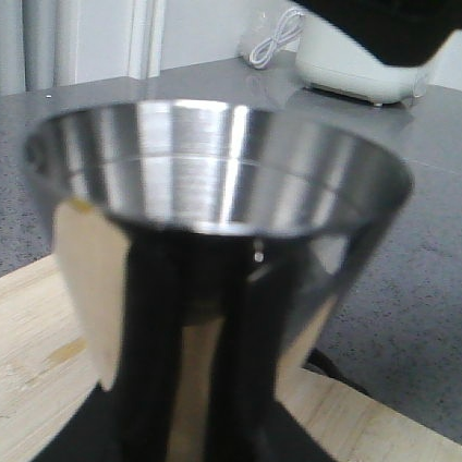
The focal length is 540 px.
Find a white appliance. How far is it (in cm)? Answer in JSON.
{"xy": [332, 64], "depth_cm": 86.3}
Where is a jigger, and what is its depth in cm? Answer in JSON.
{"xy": [187, 278], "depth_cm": 4.9}
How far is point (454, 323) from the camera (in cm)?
35.4
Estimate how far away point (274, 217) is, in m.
0.093
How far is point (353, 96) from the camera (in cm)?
88.5
